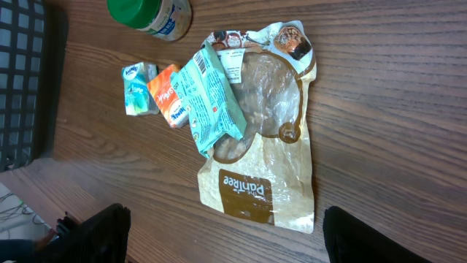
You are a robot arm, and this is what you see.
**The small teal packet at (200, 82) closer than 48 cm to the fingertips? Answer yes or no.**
yes

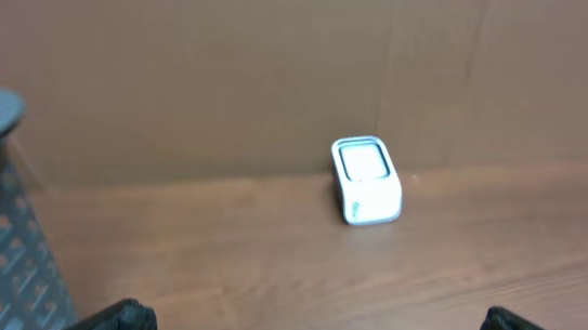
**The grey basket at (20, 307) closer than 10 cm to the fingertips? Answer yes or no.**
no

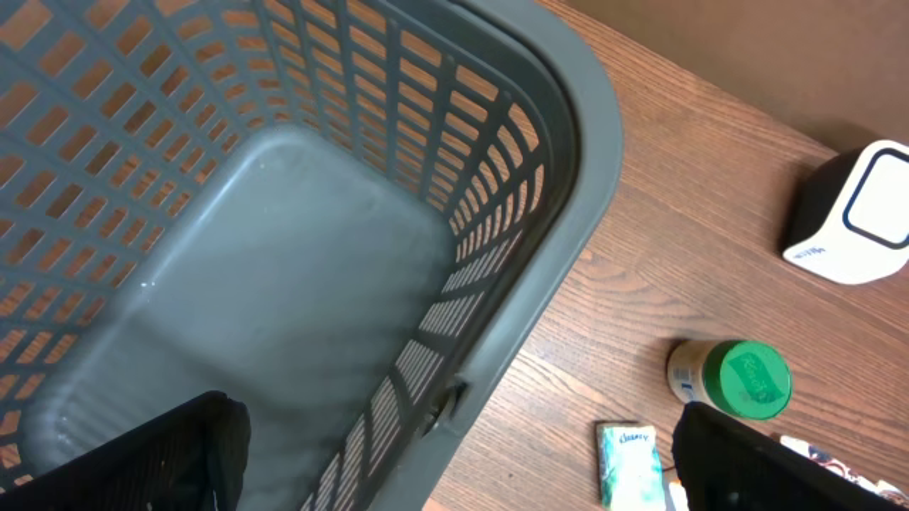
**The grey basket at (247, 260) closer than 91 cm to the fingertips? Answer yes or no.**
yes

